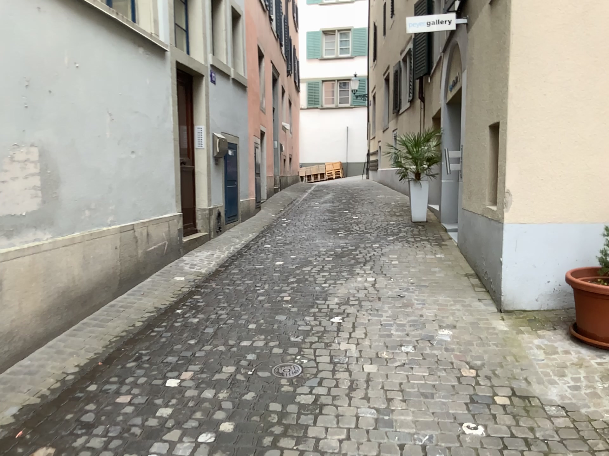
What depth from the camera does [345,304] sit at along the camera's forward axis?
430 centimetres

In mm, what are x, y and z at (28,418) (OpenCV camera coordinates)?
(-1397, 981, 2600)

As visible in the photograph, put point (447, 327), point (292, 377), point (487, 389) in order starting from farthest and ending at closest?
point (447, 327) > point (292, 377) > point (487, 389)

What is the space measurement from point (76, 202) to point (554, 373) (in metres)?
3.47

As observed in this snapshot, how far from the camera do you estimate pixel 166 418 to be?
2.62m

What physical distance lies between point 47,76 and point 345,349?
9.07 feet

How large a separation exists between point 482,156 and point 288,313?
2.30 meters

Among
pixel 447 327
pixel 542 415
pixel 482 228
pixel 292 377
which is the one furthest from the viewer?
pixel 482 228

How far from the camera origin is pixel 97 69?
4.07 metres

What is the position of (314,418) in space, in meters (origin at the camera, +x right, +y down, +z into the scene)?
(0.07, 0.98, 2.59)

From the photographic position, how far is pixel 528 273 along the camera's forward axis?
4.03 meters

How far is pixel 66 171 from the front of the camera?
3684 millimetres

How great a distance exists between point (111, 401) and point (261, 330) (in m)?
1.26

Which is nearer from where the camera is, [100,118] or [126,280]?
[100,118]

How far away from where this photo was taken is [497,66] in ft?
13.3

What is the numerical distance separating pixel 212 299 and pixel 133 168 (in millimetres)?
1413

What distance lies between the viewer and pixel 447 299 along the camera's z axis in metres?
4.35

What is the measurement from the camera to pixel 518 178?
13.1ft

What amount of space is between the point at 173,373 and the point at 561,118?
11.1ft

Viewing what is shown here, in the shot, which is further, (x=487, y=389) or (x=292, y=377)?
(x=292, y=377)

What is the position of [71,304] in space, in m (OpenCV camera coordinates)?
(-1.71, 0.57, 3.77)

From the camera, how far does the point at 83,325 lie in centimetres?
383

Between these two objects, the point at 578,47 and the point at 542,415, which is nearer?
the point at 542,415
